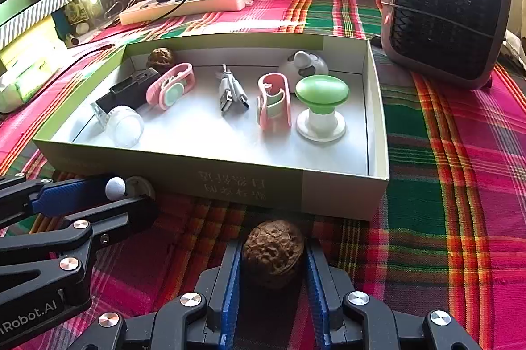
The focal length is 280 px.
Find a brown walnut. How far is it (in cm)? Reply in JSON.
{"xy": [273, 251], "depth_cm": 10.3}
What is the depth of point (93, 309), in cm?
11.3
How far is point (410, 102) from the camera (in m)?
0.198
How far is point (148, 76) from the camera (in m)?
0.210
